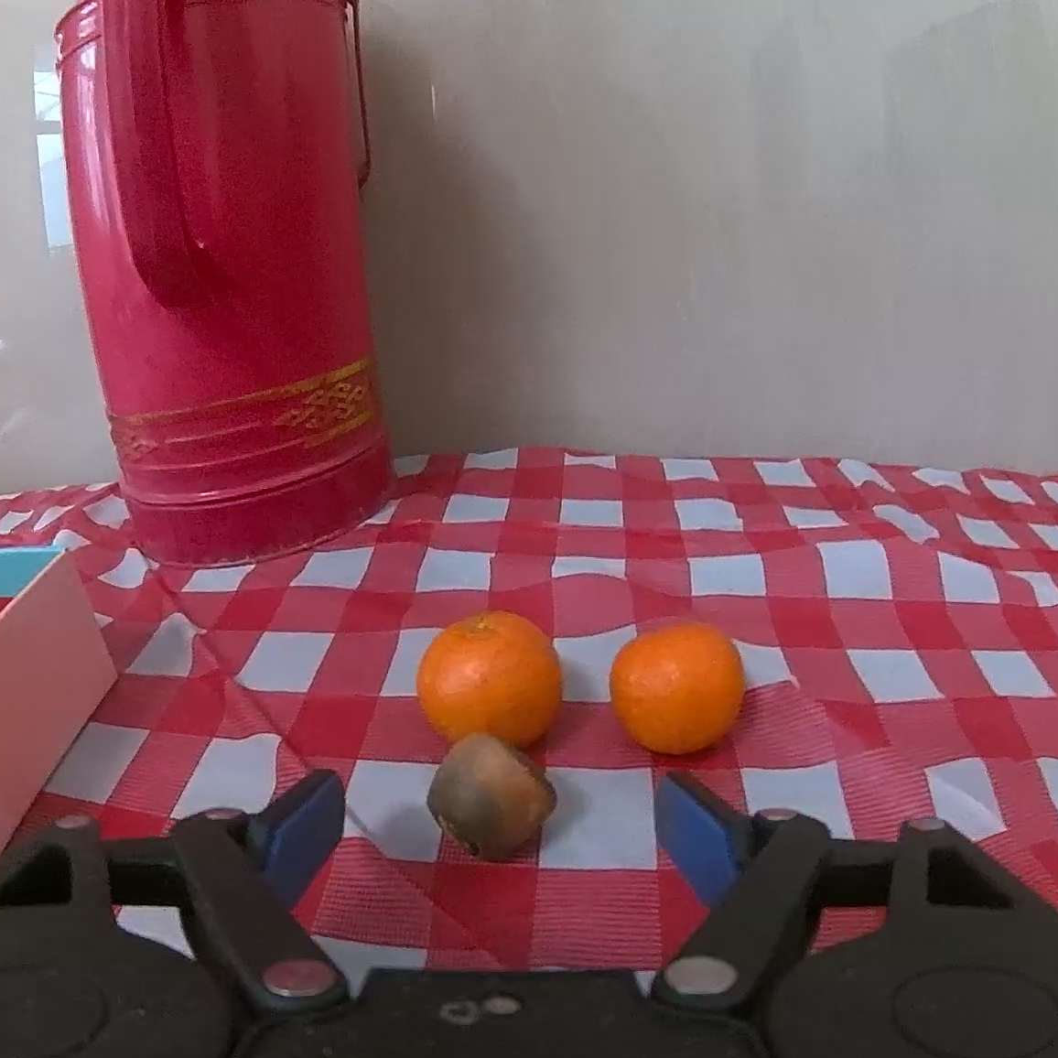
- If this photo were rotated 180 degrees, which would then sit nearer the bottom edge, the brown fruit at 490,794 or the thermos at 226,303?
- The thermos
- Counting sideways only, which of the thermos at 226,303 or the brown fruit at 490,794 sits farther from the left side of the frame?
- The brown fruit
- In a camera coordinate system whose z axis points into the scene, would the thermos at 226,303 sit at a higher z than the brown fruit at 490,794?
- Yes
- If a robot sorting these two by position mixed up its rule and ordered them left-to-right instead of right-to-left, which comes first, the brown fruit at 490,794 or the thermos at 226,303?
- The thermos
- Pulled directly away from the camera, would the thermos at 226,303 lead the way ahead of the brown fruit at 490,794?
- Yes
